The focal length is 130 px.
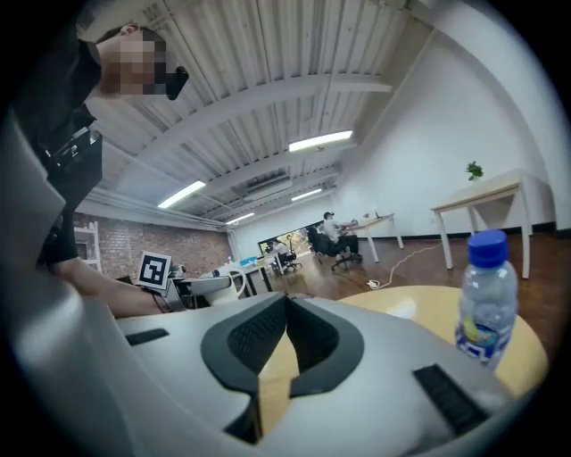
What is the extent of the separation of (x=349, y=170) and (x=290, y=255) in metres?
3.46

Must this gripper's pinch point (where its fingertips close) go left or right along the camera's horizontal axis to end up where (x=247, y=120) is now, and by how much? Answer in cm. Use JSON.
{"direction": "left", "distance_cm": 60.7}

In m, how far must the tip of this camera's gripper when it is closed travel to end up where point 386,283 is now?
2.03

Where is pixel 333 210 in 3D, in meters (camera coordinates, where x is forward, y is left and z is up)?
(5.194, -1.900, 0.663)

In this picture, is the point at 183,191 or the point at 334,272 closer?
the point at 183,191

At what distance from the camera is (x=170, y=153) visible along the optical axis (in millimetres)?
1737

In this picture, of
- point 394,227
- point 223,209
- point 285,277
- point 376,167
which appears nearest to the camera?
point 394,227

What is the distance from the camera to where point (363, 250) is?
11.377 ft

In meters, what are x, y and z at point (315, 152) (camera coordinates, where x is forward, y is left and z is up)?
(2.965, -0.716, 1.793)

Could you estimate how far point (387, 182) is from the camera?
266.8cm

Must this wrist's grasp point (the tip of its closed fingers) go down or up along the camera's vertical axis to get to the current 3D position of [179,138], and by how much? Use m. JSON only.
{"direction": "up", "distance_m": 1.235}

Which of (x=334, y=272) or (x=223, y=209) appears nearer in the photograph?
(x=334, y=272)

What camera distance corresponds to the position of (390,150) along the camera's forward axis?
85.84 inches

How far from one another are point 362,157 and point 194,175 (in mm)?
4236

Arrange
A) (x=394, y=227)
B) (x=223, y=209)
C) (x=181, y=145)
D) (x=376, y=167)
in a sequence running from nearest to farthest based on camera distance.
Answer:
(x=181, y=145), (x=394, y=227), (x=376, y=167), (x=223, y=209)

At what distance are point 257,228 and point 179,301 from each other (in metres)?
5.05

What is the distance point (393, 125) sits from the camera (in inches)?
70.70

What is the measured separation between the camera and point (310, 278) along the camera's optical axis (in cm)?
289.7

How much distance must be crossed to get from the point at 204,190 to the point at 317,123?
9.858 ft

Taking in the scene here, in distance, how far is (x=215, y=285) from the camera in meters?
0.25

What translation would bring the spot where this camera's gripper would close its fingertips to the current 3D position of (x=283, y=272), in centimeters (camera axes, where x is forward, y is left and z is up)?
(409.9, 6.7, -142.1)

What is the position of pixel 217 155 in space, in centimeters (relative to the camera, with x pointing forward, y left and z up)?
(232.8, 135.0, 140.6)

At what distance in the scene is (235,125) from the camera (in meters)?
1.82

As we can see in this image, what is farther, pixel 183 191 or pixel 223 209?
pixel 223 209

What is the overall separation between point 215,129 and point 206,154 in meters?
0.61

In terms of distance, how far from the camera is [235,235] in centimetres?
518.5

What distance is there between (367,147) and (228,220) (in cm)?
522.0
